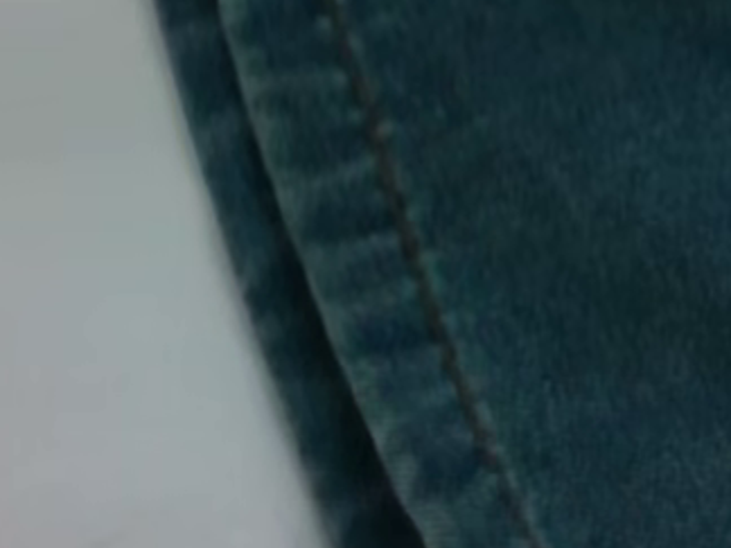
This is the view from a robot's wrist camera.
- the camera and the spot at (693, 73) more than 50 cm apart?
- no
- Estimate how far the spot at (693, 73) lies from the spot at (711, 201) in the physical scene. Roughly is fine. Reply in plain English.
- 2 cm
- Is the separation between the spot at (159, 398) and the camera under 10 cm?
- no
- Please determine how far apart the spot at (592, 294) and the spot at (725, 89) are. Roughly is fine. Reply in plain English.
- Around 4 cm, point to point.
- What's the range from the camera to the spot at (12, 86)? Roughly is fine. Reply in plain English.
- The spot at (12, 86) sits about 22 cm away.
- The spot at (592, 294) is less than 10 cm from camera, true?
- no
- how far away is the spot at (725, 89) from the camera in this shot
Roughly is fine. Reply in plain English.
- Roughly 22 cm from the viewpoint.
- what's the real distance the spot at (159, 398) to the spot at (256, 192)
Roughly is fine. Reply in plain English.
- That's roughly 4 cm.
